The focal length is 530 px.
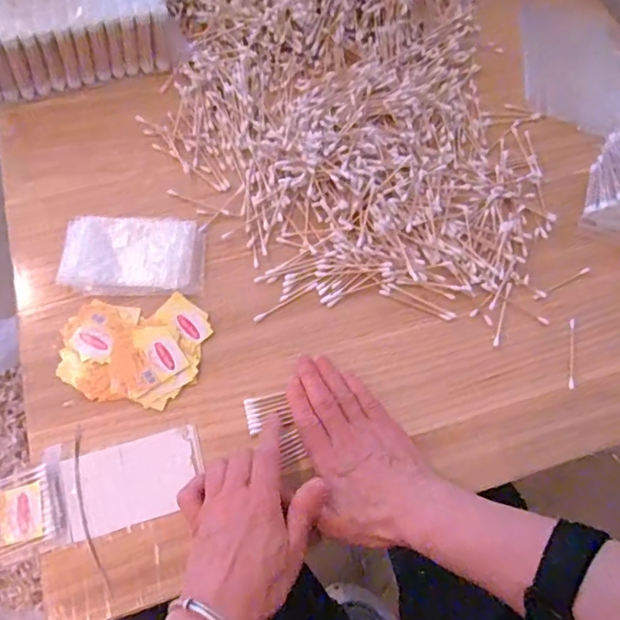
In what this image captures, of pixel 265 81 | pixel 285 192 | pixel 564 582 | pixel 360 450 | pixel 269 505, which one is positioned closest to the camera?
pixel 564 582

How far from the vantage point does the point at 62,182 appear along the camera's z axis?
0.52m

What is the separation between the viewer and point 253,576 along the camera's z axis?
1.143ft

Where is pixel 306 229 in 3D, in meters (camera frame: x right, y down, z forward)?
(-0.004, -0.079, 0.518)

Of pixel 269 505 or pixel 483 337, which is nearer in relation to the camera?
pixel 269 505

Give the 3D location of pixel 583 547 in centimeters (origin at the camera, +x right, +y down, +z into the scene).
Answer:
(15.8, 13.7, 30.7)

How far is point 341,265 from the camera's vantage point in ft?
1.65

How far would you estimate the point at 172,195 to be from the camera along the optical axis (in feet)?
1.74

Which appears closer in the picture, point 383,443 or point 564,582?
point 564,582

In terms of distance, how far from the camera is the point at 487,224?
52.5 centimetres

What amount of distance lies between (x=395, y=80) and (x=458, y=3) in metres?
0.15

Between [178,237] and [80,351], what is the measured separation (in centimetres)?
13.2

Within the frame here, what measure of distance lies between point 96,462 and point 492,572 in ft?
0.99

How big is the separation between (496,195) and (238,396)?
32.3 cm

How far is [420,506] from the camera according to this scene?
1.218ft

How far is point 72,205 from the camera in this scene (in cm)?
51.5

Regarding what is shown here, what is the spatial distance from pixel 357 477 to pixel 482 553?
0.332 feet

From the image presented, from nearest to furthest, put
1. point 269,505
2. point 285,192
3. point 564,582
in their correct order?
point 564,582 → point 269,505 → point 285,192

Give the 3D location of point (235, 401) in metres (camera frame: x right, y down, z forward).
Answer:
(-0.064, 0.077, 0.452)

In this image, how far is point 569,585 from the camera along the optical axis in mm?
300

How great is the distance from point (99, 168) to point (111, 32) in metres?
0.14

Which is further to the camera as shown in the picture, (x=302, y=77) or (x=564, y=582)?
(x=302, y=77)

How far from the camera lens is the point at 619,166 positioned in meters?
0.50
